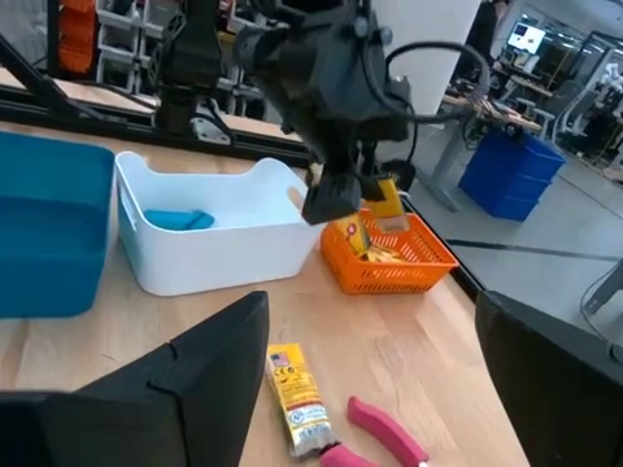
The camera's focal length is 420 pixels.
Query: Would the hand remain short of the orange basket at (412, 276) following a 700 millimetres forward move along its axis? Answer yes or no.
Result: No.
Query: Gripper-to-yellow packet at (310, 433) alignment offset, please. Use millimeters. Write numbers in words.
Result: Twenty-seven millimetres left / one hundred ninety millimetres down.
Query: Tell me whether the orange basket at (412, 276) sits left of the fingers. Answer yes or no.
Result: No.
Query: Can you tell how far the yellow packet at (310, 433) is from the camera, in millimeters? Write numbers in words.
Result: Three hundred eight millimetres.
